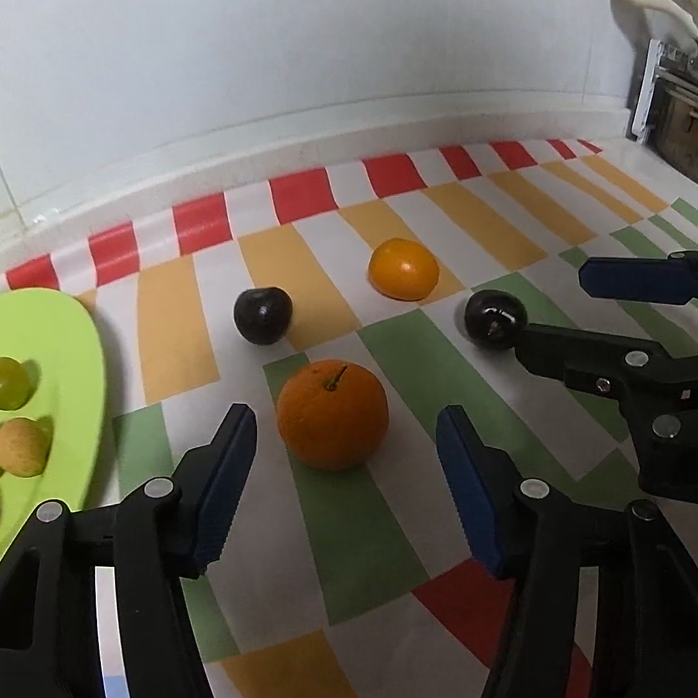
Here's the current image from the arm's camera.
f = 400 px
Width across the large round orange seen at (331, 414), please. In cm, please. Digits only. 3.9
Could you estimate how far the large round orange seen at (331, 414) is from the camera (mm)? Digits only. 124
